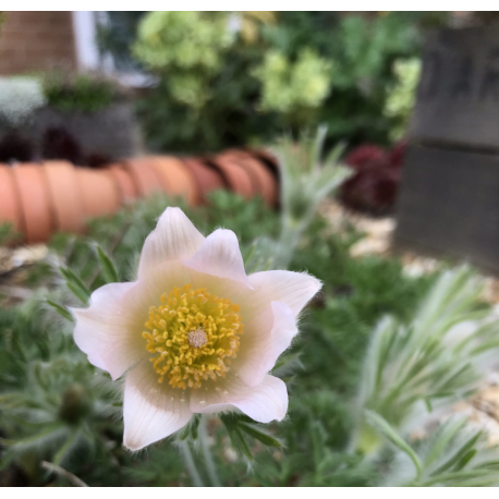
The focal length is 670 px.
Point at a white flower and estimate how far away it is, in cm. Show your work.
Position in the image: (192, 330)
Edge pixels: (111, 374), (303, 274)
Apparent span = sqrt((303 - 111)^2 + (374 - 274)^2) = 216 px
Physical span: about 5.6 cm
Distance = focal length * physical span / apparent span = 670 * 5.6 / 216 = 17.4 cm
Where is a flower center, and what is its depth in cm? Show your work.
Position in the image: (192, 336)
Edge pixels: (169, 382), (214, 294)
Apparent span = sqrt((214 - 169)^2 + (382 - 294)^2) = 99 px
Physical span: about 2.6 cm
Distance = focal length * physical span / apparent span = 670 * 2.6 / 99 = 17.6 cm
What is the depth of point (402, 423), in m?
0.23
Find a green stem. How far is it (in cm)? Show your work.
Position in the image: (208, 454)
Edge pixels: (202, 416), (216, 486)
Apparent span = sqrt((216 - 202)^2 + (486 - 416)^2) = 71 px
Physical span: about 2.2 cm
Distance = focal length * physical span / apparent span = 670 * 2.2 / 71 = 20.8 cm
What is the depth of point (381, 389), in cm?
23.0
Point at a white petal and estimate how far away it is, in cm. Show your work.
Position in the image: (113, 327)
Edge pixels: (105, 369), (122, 282)
Apparent span = sqrt((122 - 105)^2 + (369 - 282)^2) = 89 px
Physical span: about 2.2 cm
Distance = focal length * physical span / apparent span = 670 * 2.2 / 89 = 16.6 cm
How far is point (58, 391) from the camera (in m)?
0.22
